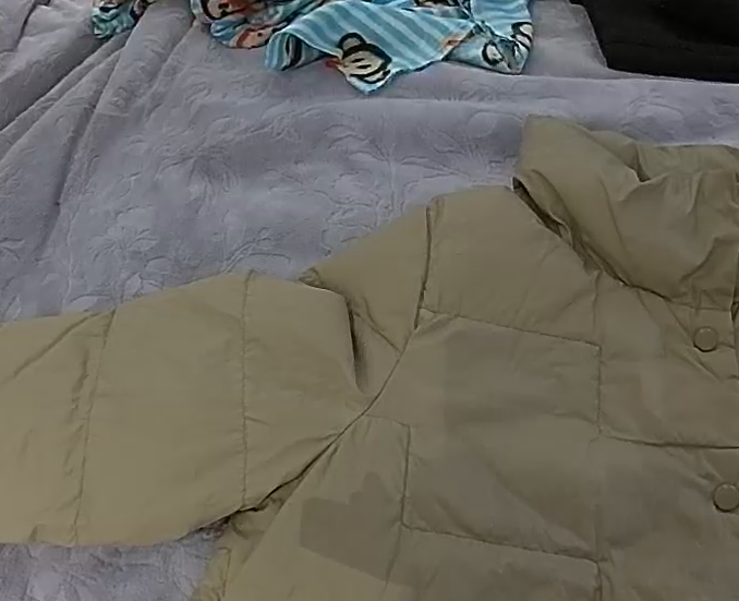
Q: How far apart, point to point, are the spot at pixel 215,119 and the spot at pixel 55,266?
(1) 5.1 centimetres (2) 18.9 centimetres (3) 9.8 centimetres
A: (2)
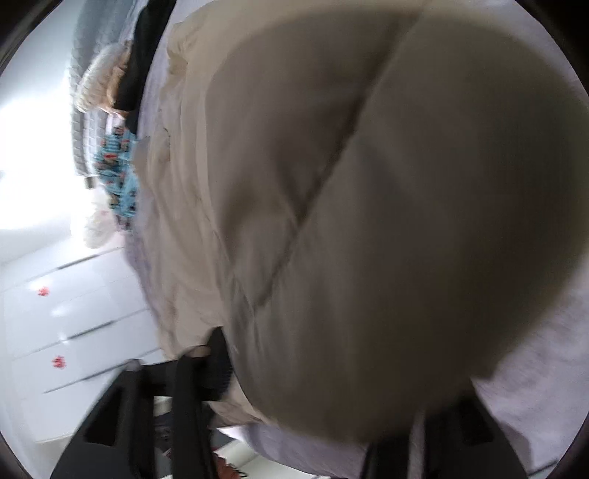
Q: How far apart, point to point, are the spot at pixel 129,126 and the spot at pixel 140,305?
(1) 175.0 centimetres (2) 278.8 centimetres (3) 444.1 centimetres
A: (1)
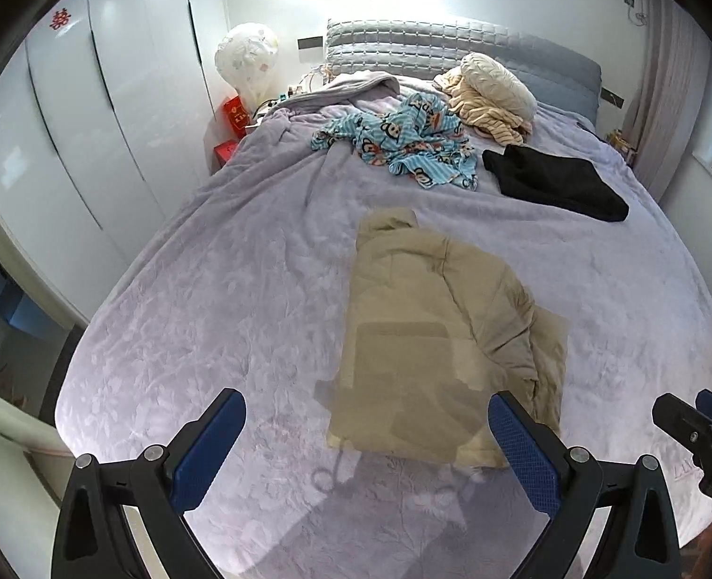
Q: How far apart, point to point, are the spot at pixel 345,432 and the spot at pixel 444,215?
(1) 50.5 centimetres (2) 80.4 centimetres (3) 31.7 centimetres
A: (1)
